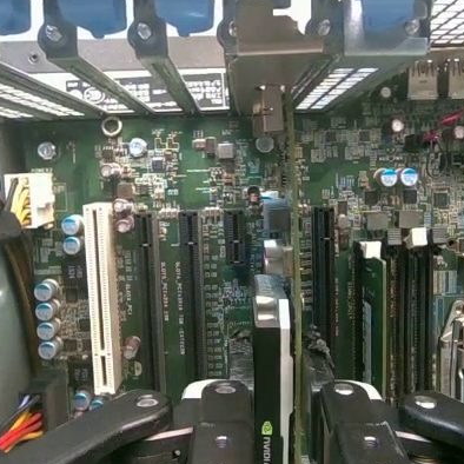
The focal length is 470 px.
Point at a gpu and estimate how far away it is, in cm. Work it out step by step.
Location: (271, 345)
Opposite edges: (253, 377), (292, 376)
Span in pixels = √((292 - 253)² + (377 - 376)²) = 39 px
Actual span ≈ 1.2 cm
Depth = focal length × actual span / span in pixels = 470 × 1.2 / 39 = 14.5 cm
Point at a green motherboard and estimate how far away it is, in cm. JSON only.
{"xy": [209, 194], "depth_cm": 21.6}
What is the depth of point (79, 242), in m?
0.209
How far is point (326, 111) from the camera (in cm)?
21.3
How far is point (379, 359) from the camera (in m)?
0.212
